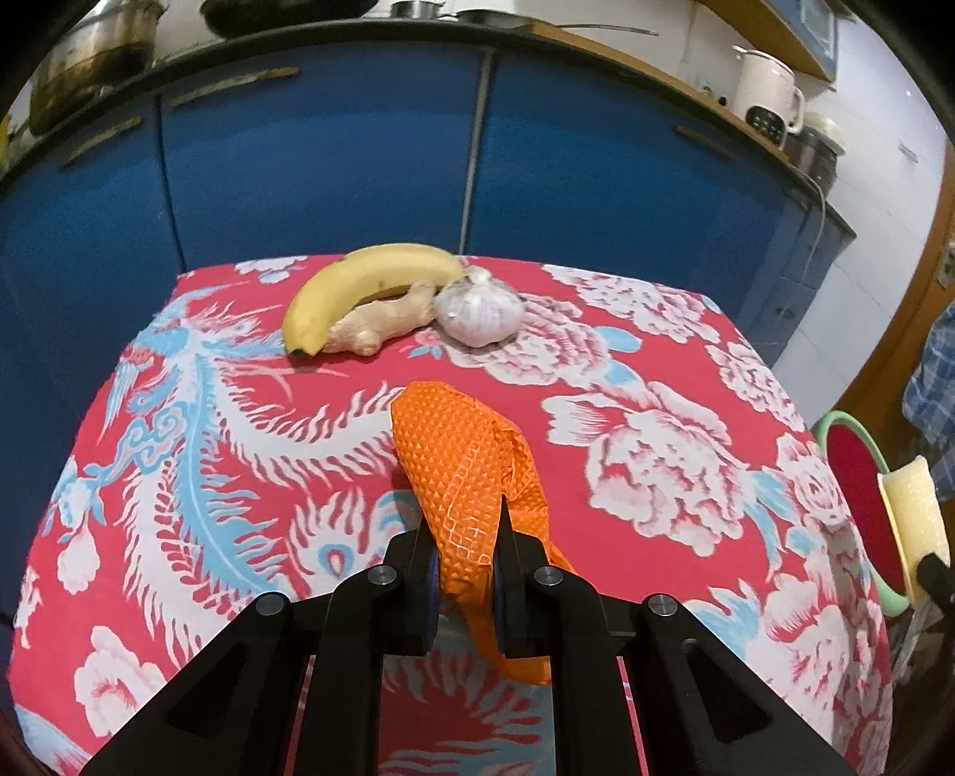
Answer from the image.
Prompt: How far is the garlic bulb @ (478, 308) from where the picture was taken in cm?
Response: 20.7

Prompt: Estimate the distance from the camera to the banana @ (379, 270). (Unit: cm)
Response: 23.4

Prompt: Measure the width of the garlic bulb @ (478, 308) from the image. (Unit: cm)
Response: 4.8

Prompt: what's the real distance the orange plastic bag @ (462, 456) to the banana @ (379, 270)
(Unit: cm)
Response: 18.1

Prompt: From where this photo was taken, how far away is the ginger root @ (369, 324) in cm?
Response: 20.1

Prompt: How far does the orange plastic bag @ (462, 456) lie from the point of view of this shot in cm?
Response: 10.1

